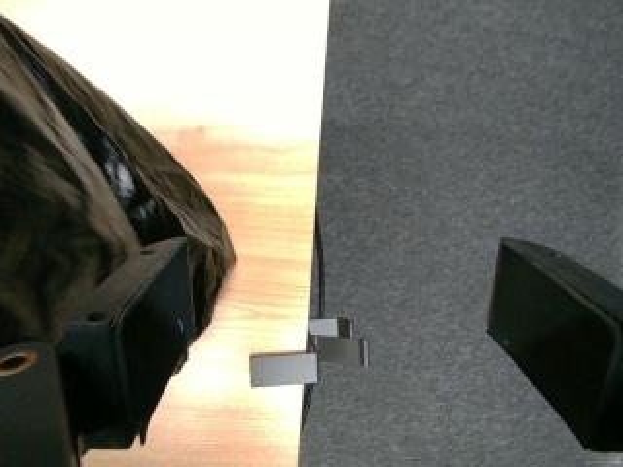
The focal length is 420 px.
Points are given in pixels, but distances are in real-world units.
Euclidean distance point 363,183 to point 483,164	11.1 in.
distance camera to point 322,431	37.9 in.
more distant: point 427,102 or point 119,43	Point 427,102.
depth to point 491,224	38.6 in.
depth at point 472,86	38.2 in.
